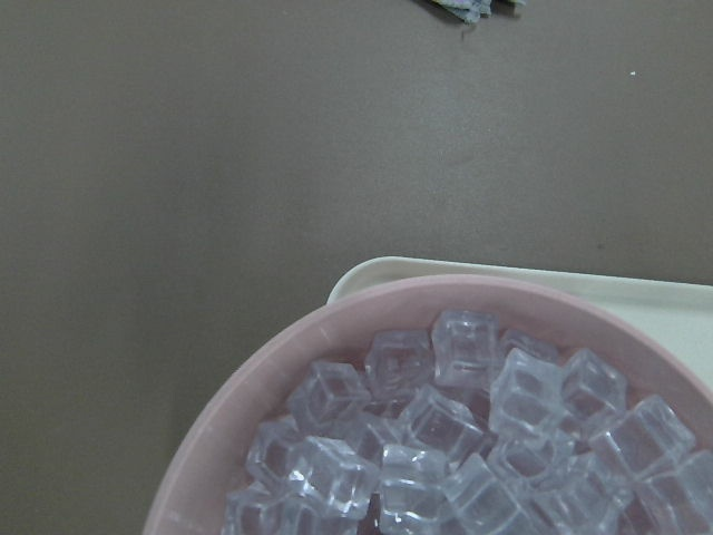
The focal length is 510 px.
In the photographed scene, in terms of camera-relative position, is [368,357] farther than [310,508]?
Yes

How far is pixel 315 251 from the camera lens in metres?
0.29

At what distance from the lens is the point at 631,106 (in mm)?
320

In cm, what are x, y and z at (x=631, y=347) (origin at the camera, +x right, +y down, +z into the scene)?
(9.3, 2.8, 17.6)

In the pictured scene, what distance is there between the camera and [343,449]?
19.0 cm

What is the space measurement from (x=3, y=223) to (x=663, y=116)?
0.40m

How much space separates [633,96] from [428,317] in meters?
0.23

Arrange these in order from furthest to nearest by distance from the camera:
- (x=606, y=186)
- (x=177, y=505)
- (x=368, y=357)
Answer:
1. (x=606, y=186)
2. (x=368, y=357)
3. (x=177, y=505)

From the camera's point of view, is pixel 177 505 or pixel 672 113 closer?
pixel 177 505

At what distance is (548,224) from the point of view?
29.4 cm

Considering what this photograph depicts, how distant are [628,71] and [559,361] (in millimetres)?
232

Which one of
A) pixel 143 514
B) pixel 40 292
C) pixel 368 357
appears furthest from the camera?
pixel 40 292

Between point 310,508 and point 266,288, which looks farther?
point 266,288

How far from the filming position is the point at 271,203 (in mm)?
295

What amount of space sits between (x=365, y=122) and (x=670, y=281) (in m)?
0.20

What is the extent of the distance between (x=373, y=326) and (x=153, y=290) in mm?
143

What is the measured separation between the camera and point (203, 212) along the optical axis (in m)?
0.29

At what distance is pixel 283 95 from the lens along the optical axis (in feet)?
1.04

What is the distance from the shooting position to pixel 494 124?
31.4cm

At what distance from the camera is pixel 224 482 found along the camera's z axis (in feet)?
0.61

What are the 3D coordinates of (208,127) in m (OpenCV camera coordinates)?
(-0.089, -0.083, 0.309)

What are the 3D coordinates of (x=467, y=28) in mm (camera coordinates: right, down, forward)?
(71, -155, 336)

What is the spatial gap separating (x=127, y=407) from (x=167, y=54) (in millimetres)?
215
